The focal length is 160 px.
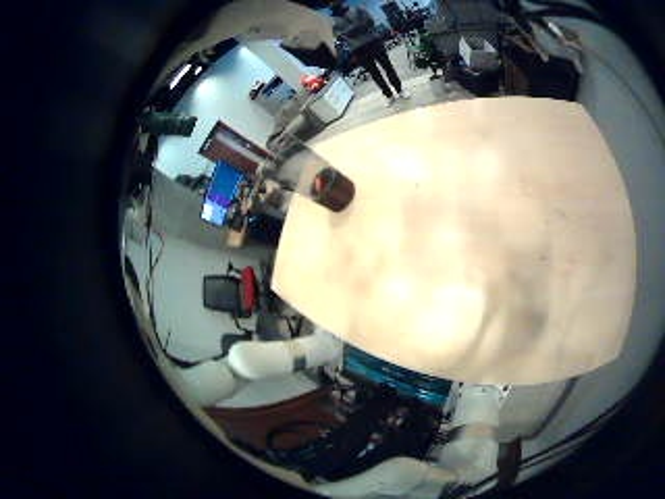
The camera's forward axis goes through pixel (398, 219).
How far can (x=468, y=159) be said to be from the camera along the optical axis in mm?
347

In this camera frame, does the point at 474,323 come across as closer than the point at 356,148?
Yes

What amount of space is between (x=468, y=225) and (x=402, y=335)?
10.70 inches

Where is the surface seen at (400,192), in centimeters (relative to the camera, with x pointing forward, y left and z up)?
(40.0, -0.2, 7.1)

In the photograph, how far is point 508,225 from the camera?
268 millimetres

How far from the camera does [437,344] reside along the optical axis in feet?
0.823

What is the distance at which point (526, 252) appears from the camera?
238 mm

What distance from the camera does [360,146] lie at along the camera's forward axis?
544 millimetres

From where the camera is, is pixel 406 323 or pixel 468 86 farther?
pixel 468 86

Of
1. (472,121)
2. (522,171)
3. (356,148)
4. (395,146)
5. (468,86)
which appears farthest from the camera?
(468,86)

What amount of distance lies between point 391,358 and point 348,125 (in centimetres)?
265.3

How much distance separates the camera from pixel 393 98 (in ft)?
6.017

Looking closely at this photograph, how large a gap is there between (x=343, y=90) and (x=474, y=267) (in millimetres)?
3329

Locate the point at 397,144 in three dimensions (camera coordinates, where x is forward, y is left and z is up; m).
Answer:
(0.462, 0.005, 0.238)

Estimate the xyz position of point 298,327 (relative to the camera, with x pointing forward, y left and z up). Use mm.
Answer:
(1140, 979, -1041)

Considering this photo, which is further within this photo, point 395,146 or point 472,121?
point 395,146

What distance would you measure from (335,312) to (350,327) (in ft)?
0.199

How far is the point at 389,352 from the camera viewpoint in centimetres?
28.0

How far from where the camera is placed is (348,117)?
7.277 ft

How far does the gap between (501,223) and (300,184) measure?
45.4 centimetres

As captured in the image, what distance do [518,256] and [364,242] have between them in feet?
1.147

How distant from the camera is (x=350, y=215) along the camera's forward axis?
0.451m

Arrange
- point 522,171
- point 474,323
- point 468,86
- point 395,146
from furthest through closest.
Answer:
point 468,86, point 395,146, point 522,171, point 474,323
